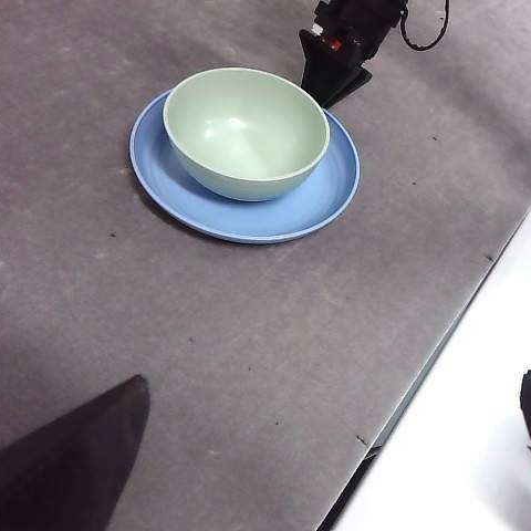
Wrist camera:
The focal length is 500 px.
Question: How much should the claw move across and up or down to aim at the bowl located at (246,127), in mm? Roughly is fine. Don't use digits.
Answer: Eighty-seven millimetres to the left, twenty-seven millimetres up

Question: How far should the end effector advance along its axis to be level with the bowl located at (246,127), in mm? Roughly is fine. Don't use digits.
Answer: Three hundred eighty-nine millimetres

